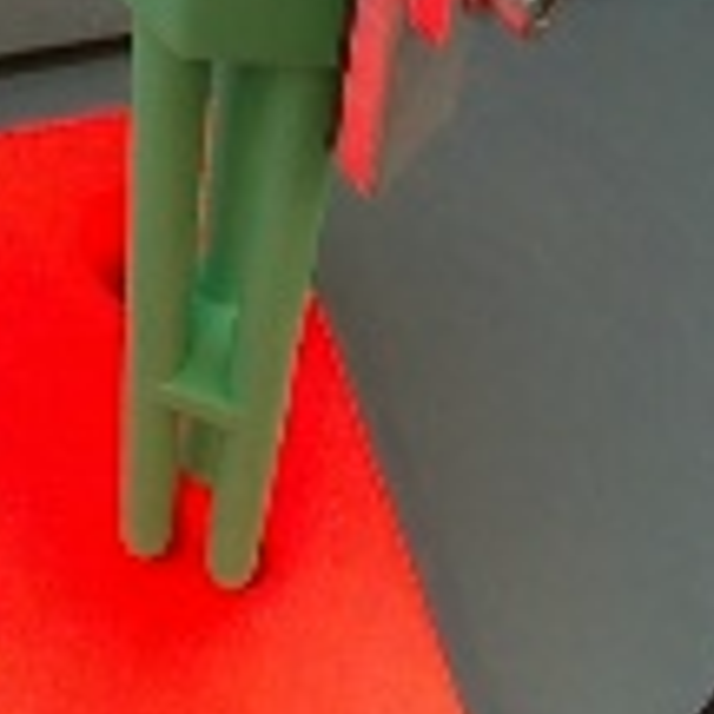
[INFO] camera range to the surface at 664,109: 434mm
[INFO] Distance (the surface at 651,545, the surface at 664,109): 160mm
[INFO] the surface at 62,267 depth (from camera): 274mm
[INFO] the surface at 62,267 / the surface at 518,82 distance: 219mm
